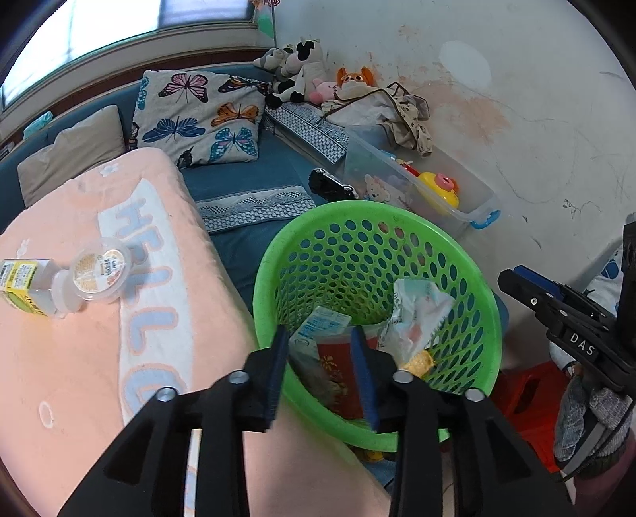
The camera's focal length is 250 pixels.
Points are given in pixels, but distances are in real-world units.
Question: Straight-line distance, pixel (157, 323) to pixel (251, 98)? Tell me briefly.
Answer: About 106.6 cm.

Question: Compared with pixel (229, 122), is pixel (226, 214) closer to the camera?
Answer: yes

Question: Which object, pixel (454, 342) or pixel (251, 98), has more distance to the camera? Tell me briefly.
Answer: Pixel (251, 98) is the farther one.

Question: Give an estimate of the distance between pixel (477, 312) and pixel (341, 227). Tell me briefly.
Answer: Straight line: 20.1 cm.

